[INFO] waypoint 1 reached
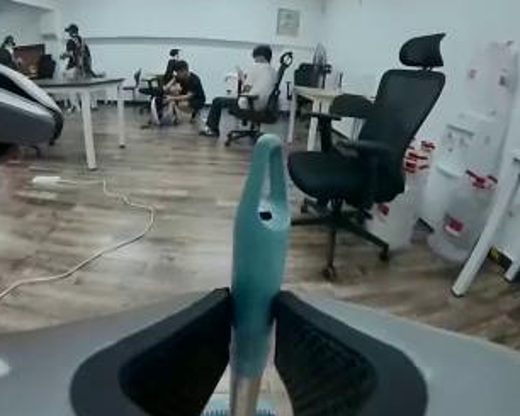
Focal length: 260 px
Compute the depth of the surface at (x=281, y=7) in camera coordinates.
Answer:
411 centimetres
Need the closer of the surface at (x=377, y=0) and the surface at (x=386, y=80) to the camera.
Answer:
The surface at (x=386, y=80)
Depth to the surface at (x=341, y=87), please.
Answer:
267 centimetres
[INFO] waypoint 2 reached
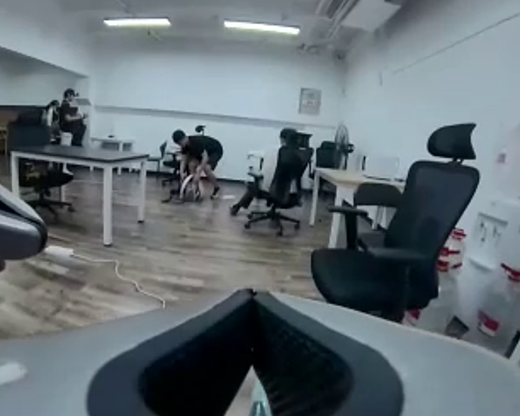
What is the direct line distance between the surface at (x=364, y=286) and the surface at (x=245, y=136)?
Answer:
458 centimetres
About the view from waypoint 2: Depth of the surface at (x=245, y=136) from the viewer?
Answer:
519 centimetres
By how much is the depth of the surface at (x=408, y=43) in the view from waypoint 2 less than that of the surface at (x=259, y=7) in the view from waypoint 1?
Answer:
161 centimetres
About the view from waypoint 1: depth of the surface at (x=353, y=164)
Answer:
138 centimetres
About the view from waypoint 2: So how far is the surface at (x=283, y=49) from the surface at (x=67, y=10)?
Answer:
437 centimetres
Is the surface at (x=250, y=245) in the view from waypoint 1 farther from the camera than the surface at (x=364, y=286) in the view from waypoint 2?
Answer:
Nope
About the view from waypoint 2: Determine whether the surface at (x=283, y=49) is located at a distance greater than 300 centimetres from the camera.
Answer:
Yep
